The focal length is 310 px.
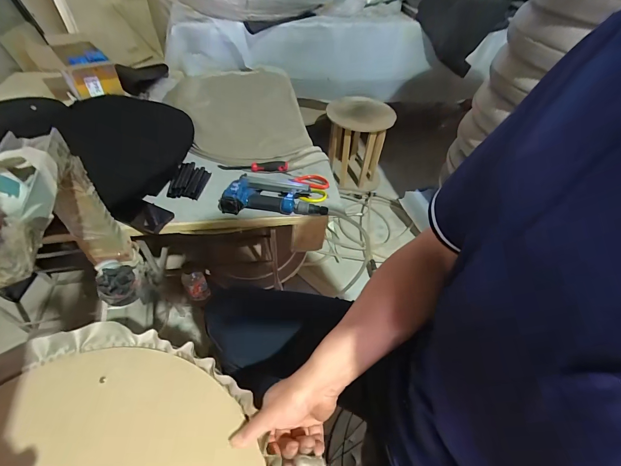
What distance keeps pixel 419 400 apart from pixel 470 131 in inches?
36.96

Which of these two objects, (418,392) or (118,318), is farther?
(118,318)

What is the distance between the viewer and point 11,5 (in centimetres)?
133.0

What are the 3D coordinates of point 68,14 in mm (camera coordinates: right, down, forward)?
(-1111, -1001, 1422)

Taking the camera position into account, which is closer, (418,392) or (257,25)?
(418,392)

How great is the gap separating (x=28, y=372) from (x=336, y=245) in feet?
3.360

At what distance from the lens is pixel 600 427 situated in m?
0.174

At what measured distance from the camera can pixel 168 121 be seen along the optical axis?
108.0 centimetres

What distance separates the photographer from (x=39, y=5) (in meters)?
1.363

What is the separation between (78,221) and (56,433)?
342 millimetres

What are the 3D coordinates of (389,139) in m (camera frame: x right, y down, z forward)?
(0.418, -0.493, 1.639)

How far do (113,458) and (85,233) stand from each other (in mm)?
386

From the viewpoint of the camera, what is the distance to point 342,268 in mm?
1281

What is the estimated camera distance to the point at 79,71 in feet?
3.252

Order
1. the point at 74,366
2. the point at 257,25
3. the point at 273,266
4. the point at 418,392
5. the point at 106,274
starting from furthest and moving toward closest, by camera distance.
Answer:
the point at 257,25
the point at 273,266
the point at 106,274
the point at 74,366
the point at 418,392

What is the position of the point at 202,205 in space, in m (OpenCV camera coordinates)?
(-0.270, -0.070, 0.780)

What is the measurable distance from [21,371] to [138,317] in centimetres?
23.5

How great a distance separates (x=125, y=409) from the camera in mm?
446

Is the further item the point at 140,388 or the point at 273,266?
the point at 273,266

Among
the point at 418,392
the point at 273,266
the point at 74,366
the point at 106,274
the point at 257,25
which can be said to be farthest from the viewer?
the point at 257,25

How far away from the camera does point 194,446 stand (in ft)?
1.505

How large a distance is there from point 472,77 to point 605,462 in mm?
1646

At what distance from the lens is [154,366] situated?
48.5 cm
